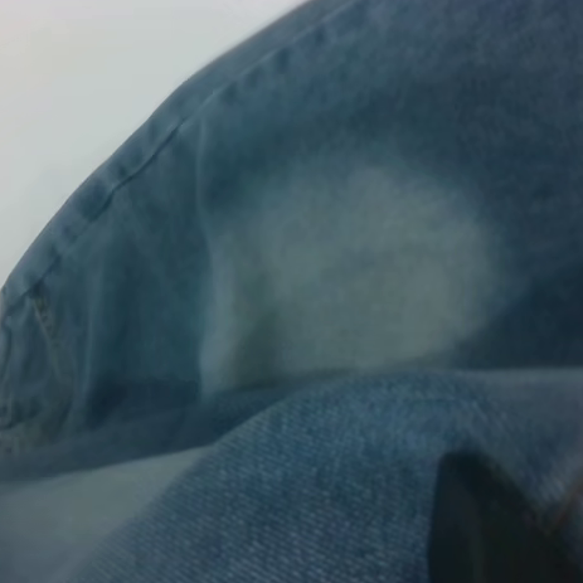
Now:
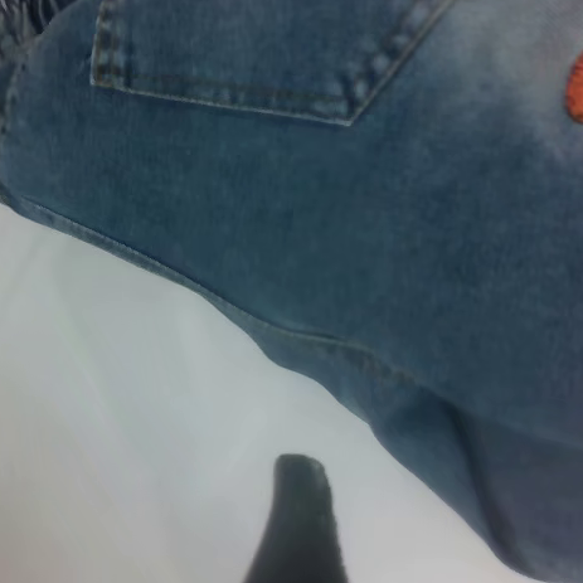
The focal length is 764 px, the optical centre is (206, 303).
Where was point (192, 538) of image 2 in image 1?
out of view
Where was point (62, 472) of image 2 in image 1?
out of view
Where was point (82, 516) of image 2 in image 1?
out of view
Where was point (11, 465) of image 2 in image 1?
out of view
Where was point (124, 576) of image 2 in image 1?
out of view
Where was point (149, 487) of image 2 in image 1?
out of view
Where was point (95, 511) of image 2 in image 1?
out of view
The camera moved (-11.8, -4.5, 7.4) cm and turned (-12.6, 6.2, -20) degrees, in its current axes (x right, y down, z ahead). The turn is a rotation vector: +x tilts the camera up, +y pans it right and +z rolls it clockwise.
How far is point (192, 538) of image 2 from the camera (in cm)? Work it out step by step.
Same point in image 1: out of view, so can't triangulate
Depth by eye: about 39.1 cm
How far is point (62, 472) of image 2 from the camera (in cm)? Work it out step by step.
Same point in image 1: out of view, so can't triangulate
Depth by eye: about 46.0 cm
